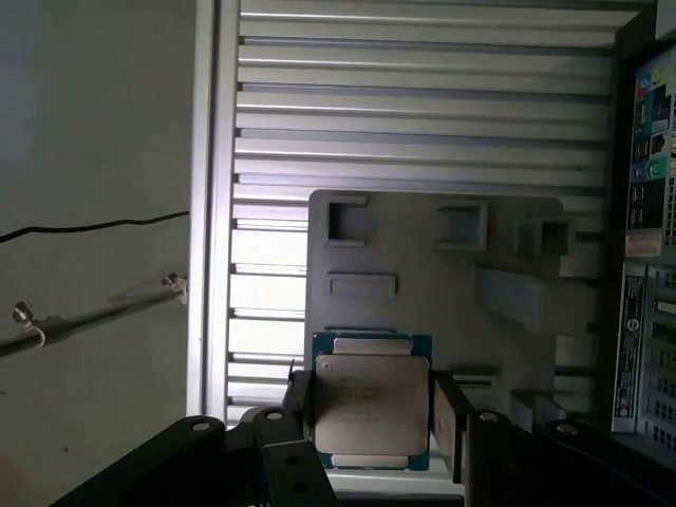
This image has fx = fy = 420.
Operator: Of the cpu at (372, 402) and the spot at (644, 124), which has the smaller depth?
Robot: The cpu at (372, 402).
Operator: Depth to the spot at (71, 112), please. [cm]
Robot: Around 119.6 centimetres.
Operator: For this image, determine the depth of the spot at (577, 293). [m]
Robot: Around 0.219 metres.
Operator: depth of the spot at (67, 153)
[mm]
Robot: Around 1200 millimetres.
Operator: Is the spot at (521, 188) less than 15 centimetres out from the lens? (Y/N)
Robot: N.
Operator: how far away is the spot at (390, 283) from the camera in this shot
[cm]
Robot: Around 34.8 centimetres.
